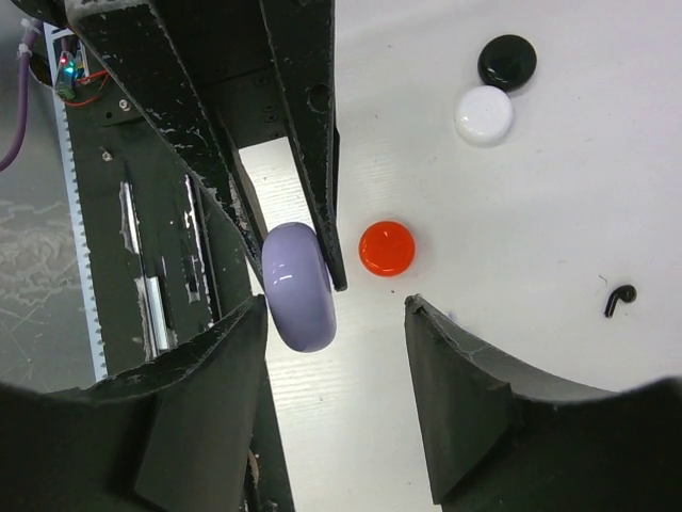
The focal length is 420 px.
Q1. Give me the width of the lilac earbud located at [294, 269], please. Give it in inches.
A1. 0.9 in.

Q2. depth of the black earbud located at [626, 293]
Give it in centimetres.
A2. 34.3 cm.

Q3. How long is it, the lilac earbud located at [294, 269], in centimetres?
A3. 4.8 cm.

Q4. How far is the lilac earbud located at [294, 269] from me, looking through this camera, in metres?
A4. 0.145 m.

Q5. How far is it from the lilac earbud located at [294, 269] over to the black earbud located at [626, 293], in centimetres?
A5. 32.2 cm.

